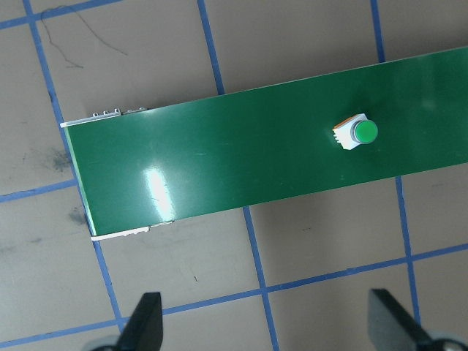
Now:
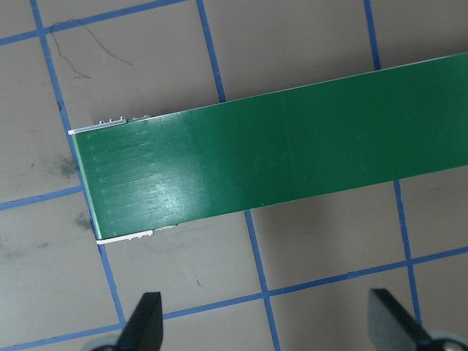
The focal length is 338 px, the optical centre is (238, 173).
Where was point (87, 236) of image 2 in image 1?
[81, 231]
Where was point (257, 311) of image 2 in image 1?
[254, 307]
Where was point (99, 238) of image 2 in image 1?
[94, 235]
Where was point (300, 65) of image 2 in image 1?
[301, 56]
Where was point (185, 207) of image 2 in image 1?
[182, 203]
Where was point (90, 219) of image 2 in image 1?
[84, 214]
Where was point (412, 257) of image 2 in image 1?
[412, 253]
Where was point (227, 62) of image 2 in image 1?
[225, 52]
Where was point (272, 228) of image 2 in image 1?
[271, 224]
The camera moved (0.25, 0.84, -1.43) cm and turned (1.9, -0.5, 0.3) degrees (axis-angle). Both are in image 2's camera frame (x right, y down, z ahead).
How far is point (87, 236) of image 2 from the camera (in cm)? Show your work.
Match in image 1: (81, 231)
Lens distortion: small
With the camera's turn undone = (81, 231) rotated by (-1.9, 0.5, -0.3) degrees = (84, 243)
Shift in y = 243 − 236 = 7 px, too small to triangulate
Depth ≈ 53.9 cm
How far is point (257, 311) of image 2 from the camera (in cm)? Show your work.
Match in image 1: (254, 307)
Lens distortion: small
With the camera's turn undone = (254, 307) rotated by (-1.9, 0.5, -0.3) degrees = (258, 320)
Shift in y = 320 − 311 = 9 px, too small to triangulate
Depth ≈ 55.7 cm
